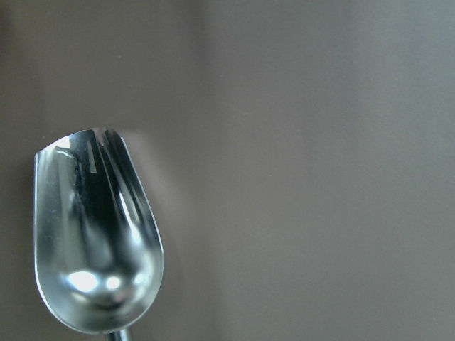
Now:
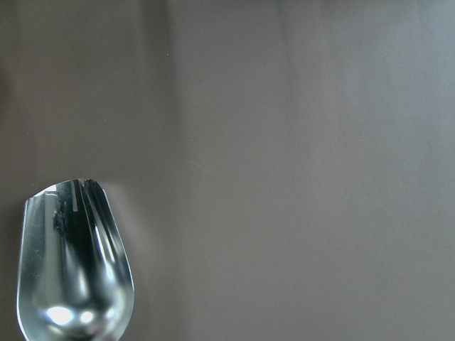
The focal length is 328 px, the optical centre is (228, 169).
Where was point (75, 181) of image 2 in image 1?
[90, 132]
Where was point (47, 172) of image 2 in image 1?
[58, 122]
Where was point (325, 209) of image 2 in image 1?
[389, 156]
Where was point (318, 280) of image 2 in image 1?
[377, 242]
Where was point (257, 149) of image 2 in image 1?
[304, 85]
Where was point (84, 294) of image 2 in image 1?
[108, 258]
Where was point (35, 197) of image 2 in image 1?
[46, 150]
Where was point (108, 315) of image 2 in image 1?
[136, 281]
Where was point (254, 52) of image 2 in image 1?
out of view
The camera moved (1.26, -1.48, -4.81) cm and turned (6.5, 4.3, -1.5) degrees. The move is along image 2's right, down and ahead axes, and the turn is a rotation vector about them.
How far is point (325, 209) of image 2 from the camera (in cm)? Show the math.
In image 1: (389, 156)
Lens distortion: small
Without the rotation = (389, 156) rotated by (-6.5, -4.3, 1.5) degrees = (360, 197)
Parallax in x = 360 - 325 = 35 px
Pixels from centre = 360 - 228 = 132 px
Depth = (focal length * move right - pixels from centre * move ahead) / parallax = (328 * 1.26 - 132 * (-4.81)) / 35 = (413.28 - (-634.92)) / 35 = 1048.2 / 35 = 29.9 cm
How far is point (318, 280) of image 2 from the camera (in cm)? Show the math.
In image 1: (377, 242)
Lens distortion: small
Without the rotation = (377, 242) rotated by (-6.5, -4.3, 1.5) degrees = (350, 283)
Parallax in x = 350 - 318 = 32 px
Pixels from centre = 350 - 228 = 122 px
Depth = (focal length * move right - pixels from centre * move ahead) / parallax = (328 * 1.26 - 122 * (-4.81)) / 32 = (413.28 - (-586.82)) / 32 = 1000.1 / 32 = 31.3 cm
